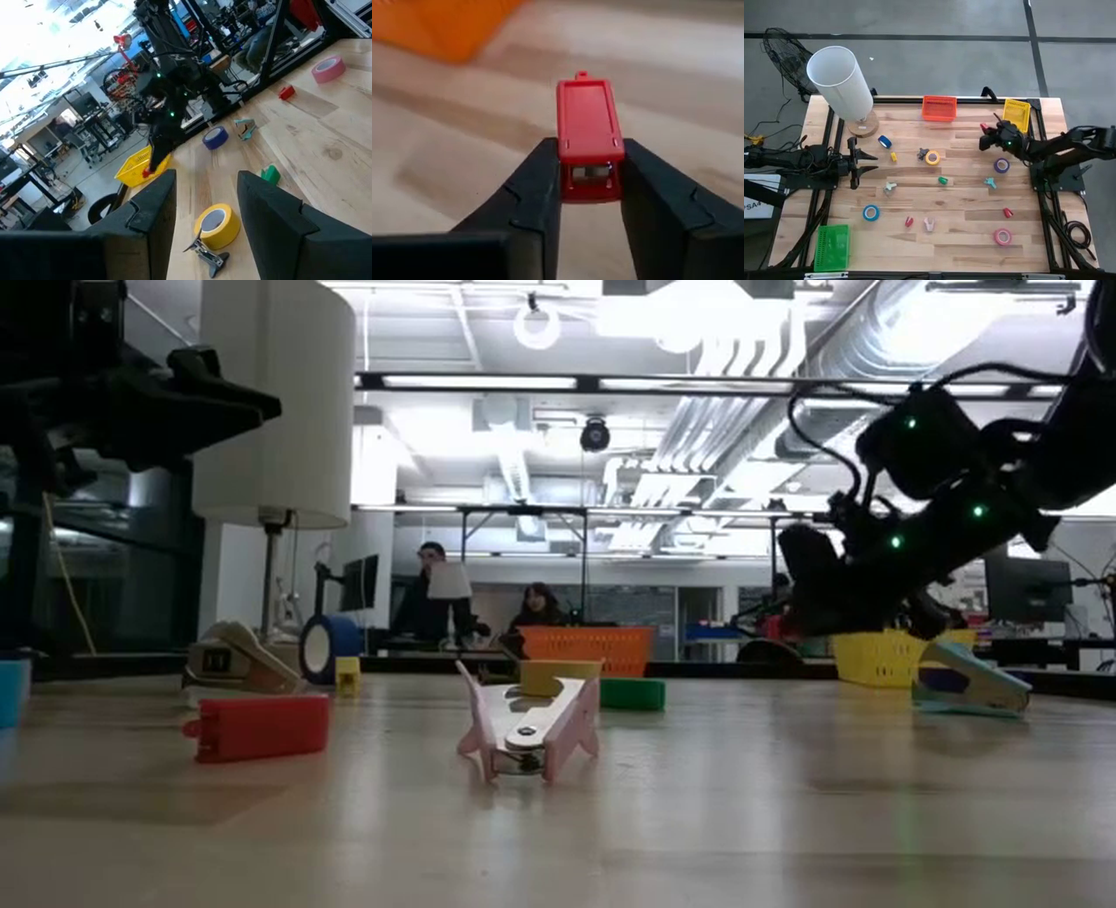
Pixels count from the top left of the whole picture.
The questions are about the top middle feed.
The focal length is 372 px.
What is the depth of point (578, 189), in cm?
9.5
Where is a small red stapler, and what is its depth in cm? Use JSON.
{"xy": [589, 137], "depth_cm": 9.8}
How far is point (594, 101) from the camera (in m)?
0.110
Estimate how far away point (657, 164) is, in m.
0.086
